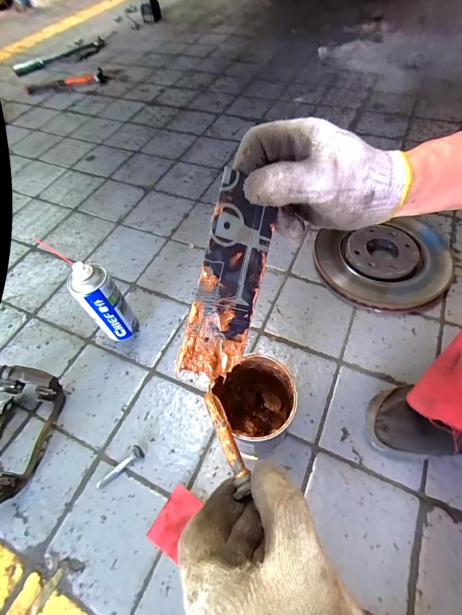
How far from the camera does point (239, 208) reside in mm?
239

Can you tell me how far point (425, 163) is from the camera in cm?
25.3

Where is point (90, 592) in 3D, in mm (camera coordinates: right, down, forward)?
(-185, 375, 393)

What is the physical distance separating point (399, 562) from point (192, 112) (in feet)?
4.337

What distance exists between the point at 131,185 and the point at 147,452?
72.8 centimetres

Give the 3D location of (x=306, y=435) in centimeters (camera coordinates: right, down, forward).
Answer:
(12.1, 20.5, 48.0)

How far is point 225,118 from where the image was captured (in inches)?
41.64

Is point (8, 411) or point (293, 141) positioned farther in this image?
point (8, 411)

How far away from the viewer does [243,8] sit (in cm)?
180.0

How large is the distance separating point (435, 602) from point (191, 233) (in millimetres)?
754

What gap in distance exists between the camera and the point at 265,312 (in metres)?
0.610

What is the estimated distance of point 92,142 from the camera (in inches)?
40.81

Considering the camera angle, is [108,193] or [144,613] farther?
[108,193]

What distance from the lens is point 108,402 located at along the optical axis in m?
0.528

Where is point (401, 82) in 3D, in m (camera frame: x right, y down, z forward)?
(0.639, -0.845, 1.124)

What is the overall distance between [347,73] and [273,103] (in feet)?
1.296

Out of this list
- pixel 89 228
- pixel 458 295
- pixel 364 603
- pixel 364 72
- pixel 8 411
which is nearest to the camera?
pixel 364 603

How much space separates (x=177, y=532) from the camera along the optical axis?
413mm

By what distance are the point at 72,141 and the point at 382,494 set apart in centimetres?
128.7

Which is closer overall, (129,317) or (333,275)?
(129,317)

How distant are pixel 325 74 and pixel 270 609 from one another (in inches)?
61.03

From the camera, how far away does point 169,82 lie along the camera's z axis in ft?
4.149

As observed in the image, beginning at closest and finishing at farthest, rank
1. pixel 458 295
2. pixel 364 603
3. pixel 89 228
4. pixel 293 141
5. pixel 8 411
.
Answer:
pixel 293 141 < pixel 364 603 < pixel 8 411 < pixel 458 295 < pixel 89 228
